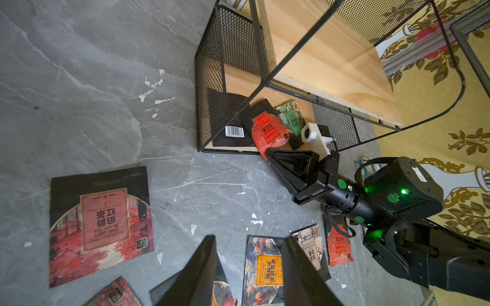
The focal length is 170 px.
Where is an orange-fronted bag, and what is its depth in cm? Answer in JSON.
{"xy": [266, 268], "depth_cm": 25.5}
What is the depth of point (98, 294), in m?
0.158
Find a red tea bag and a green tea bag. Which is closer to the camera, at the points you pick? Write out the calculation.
Red tea bag: pixel (267, 129), depth ~ 27.7 cm
Green tea bag: pixel (290, 117), depth ~ 36.0 cm
Compare the depths: 27.7 < 36.0
Answer: red tea bag
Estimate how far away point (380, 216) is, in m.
0.236
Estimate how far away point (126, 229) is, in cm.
18.1
